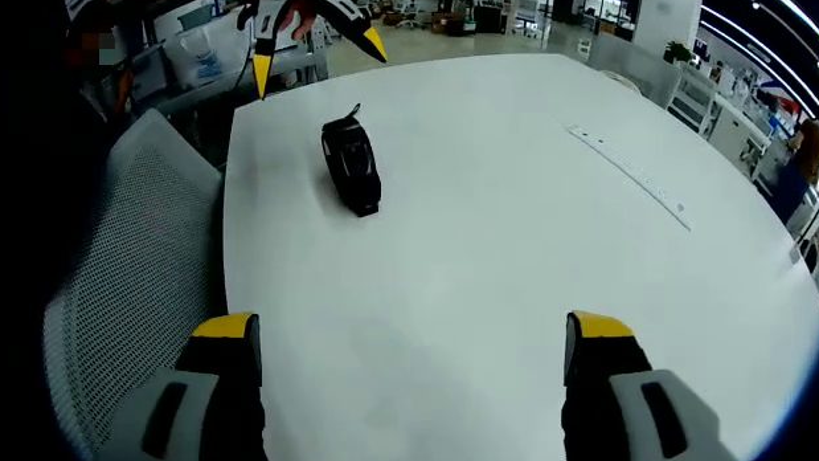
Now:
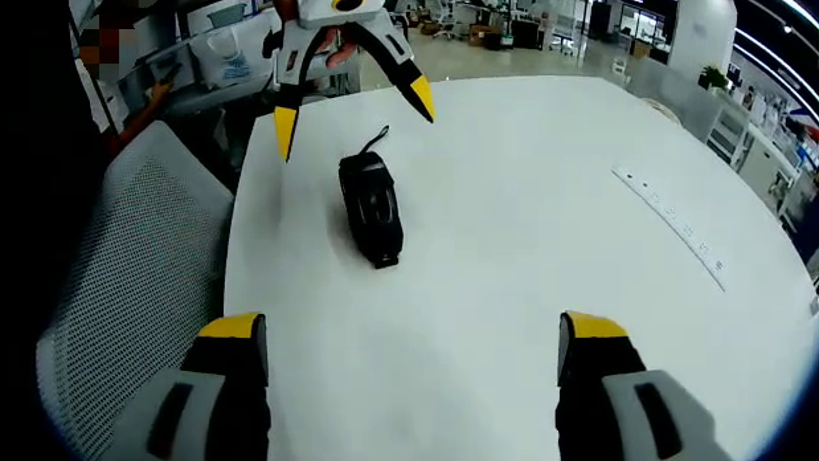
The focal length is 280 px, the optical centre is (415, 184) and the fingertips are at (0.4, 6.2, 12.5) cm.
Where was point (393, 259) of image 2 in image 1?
[374, 207]
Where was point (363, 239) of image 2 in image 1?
[345, 191]
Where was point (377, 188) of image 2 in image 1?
[356, 142]
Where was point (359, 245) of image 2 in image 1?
[341, 197]
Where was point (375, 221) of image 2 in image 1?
[356, 172]
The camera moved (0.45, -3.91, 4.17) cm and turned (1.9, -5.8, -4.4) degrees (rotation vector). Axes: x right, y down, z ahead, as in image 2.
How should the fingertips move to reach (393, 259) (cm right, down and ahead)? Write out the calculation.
Same point in image 1: (374, 207)
Lens distortion: small
Corrected for the turn = (374, 207) rotated by (-1.9, 5.8, 4.4) degrees = (401, 214)
Parallax in y = 214 - 259 = -45 px
Pixels from centre = 214 - 184 = 30 px
Depth = (focal length * move down - pixels from centre * move ahead) / parallax = (280 * (-3.91) - 30 * 4.17) / (-45) = (-1094.8 - 125.1) / (-45) = -1219.9 / (-45) = 27.1 cm
Right of the camera ~ -2.2 cm
Down from the camera ~ 7.4 cm
Offset = (right, down, depth) - fingertips = (-2.2, 7.4, 27.1) - (0.4, 6.2, 12.5) = (-2.6, 1.2, 14.6) cm
Between the fingers? no
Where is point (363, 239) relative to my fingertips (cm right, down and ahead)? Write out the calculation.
Same point in image 1: (345, 191)
Lens distortion: small
Corrected for the turn = (345, 191) rotated by (-1.9, 5.8, 4.4) degrees = (374, 196)
Parallax in y = 196 - 239 = -43 px
Pixels from centre = 196 - 184 = 12 px
Depth = (focal length * move down - pixels from centre * move ahead) / parallax = (280 * (-3.91) - 12 * 4.17) / (-43) = (-1094.8 - 50.04) / (-43) = -1144.84 / (-43) = 26.6 cm
Right of the camera ~ -5.1 cm
Down from the camera ~ 5.3 cm
Offset = (right, down, depth) - fingertips = (-5.1, 5.3, 26.6) - (0.4, 6.2, 12.5) = (-5.5, -0.9, 14.1) cm
Between the fingers? no
